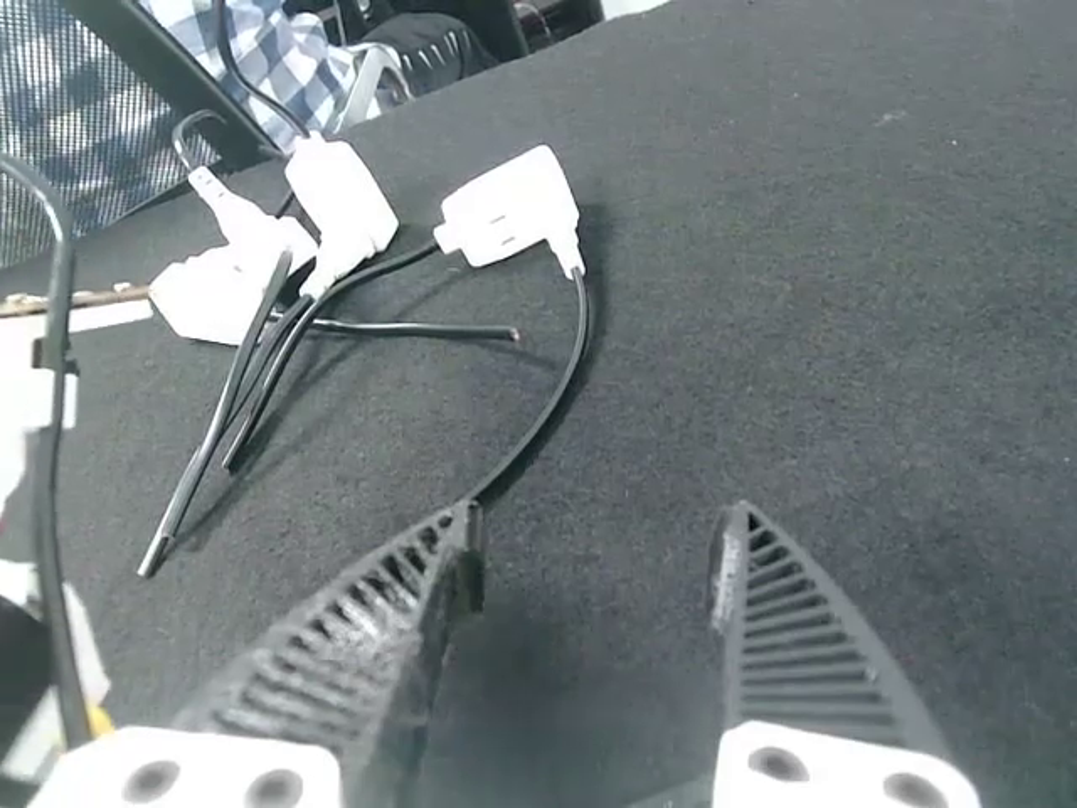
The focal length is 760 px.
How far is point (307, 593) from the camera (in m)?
0.246
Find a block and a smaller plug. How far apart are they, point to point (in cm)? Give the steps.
Block: at (211, 292), depth ≈ 32.4 cm
Smaller plug: at (339, 192), depth ≈ 31.3 cm
Difference across the image ≈ 6.9 cm
Depth difference = 32.4 − 31.3 = 1.1 cm
Straight-line distance = √(difference across the image² + depth difference²) = √(6.9² + 1.1²) = 7.0 cm
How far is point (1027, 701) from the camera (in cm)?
16.1
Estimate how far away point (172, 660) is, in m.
0.251
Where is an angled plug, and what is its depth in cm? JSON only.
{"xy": [509, 206], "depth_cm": 28.6}
